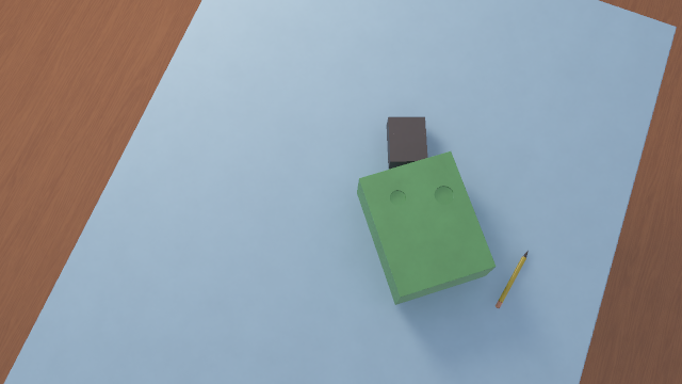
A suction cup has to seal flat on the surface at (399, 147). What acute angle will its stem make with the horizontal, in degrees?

about 90°

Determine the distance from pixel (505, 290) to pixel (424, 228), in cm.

about 16.7 cm

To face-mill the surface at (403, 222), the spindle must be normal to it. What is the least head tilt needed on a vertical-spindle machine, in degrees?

about 0°

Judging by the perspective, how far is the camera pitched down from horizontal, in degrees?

about 72°

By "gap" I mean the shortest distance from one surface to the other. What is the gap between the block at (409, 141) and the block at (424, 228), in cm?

about 0.7 cm

